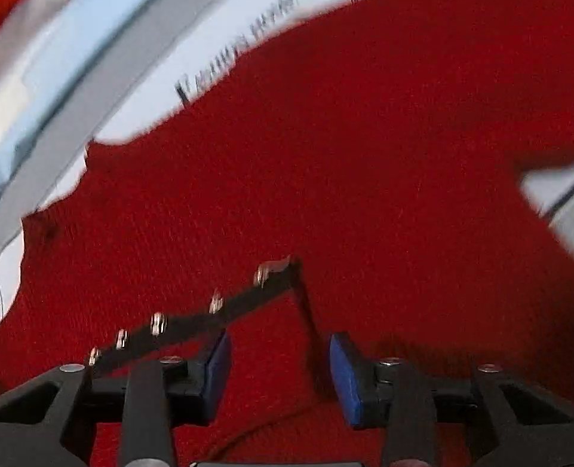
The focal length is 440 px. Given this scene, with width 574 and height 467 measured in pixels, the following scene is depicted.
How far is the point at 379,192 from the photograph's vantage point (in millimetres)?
216

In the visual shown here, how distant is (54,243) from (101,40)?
0.823 ft

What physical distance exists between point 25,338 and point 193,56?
0.28 meters

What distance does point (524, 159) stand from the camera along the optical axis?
0.629 ft

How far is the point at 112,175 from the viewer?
0.33 meters

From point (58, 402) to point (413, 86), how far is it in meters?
0.22

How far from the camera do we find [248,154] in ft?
0.86

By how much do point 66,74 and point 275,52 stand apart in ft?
1.04

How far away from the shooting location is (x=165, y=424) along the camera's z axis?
0.228 feet

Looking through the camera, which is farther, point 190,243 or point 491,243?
point 190,243

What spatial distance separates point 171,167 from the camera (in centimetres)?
29.3

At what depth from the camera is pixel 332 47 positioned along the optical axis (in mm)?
260

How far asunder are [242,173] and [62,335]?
180mm

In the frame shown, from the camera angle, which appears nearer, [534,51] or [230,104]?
[534,51]

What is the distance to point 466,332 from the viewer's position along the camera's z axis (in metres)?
0.17

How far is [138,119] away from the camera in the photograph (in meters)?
0.37

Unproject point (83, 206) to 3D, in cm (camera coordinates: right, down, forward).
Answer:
(-16.5, -2.2, 33.8)

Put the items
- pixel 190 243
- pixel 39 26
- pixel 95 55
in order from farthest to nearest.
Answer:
1. pixel 39 26
2. pixel 95 55
3. pixel 190 243

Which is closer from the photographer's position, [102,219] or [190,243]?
[190,243]

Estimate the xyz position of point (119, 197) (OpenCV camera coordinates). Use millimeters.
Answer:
(-123, -27, 314)

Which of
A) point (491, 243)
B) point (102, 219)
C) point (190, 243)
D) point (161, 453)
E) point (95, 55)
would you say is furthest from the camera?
point (95, 55)

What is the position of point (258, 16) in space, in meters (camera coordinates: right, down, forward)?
(-0.022, -0.175, 0.332)

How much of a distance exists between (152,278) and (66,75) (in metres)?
0.34
